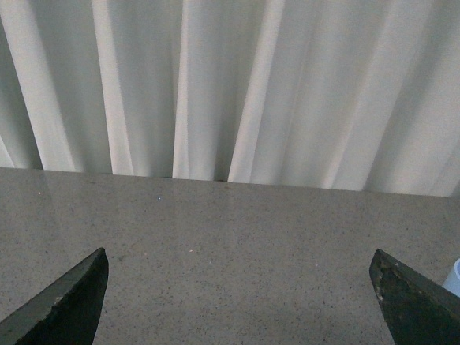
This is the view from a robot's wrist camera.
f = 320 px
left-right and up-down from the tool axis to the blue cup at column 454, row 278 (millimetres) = 256 right / 175 down
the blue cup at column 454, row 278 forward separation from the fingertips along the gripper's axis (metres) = 0.166
